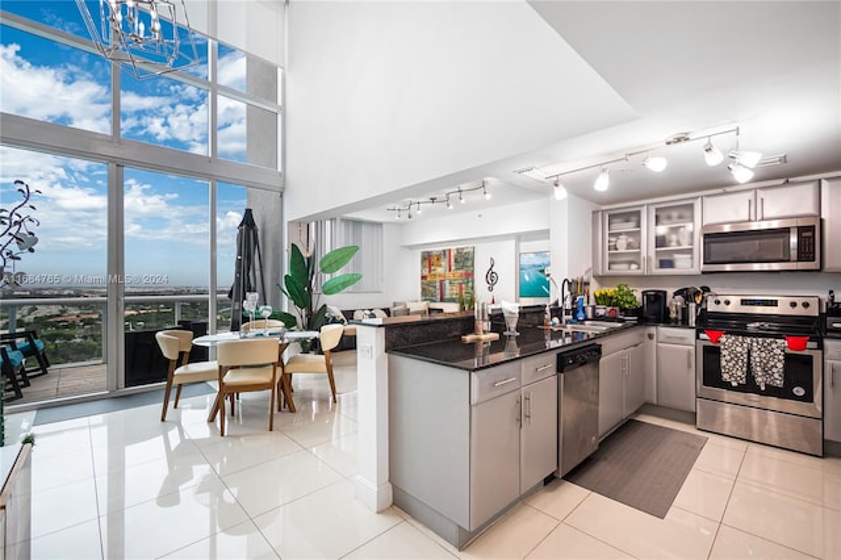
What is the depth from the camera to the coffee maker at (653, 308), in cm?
388.5
